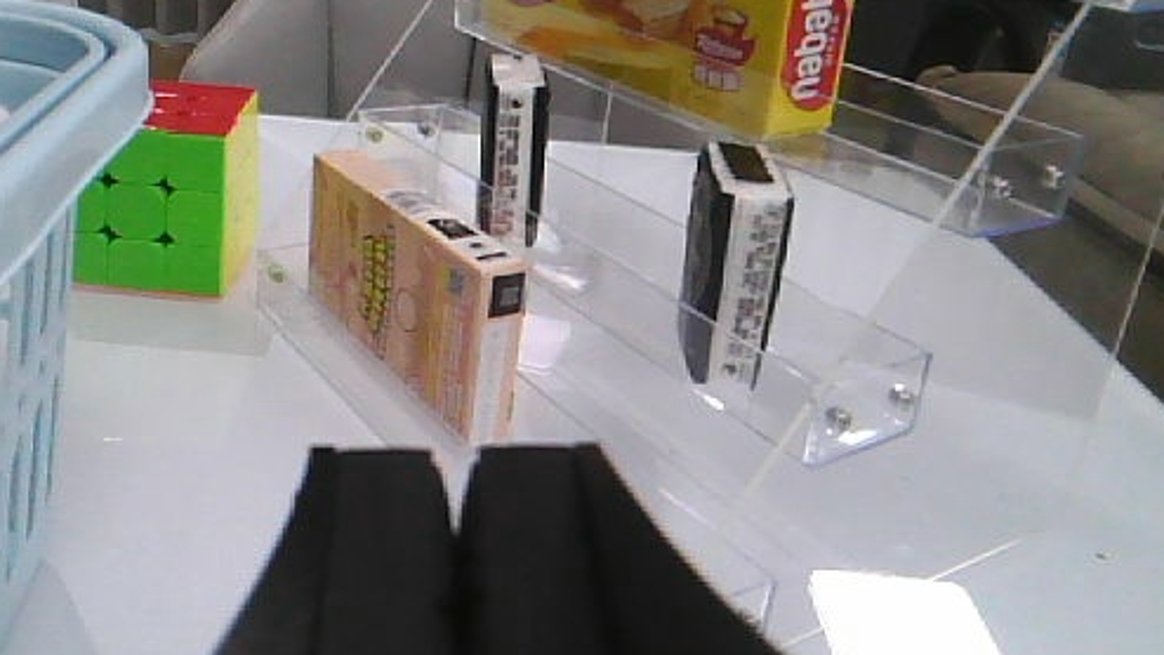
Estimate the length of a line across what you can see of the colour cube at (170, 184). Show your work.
Physical size ≈ 11.5 cm
Edges: (161, 292), (179, 83)
Apparent size = sqrt((179 - 161)^2 + (292 - 83)^2) = 210 px
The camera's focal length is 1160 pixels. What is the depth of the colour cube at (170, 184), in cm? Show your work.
Distance from the camera = focal length * physical size / apparent size = 1160 * 11.5 / 210 = 63.5 cm
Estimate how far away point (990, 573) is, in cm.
44.9
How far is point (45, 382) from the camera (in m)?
0.35
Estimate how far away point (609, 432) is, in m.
0.52
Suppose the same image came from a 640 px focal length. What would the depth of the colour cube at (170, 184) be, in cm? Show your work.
Distance from the camera = focal length * physical size / apparent size = 640 * 11.5 / 210 = 35.0 cm
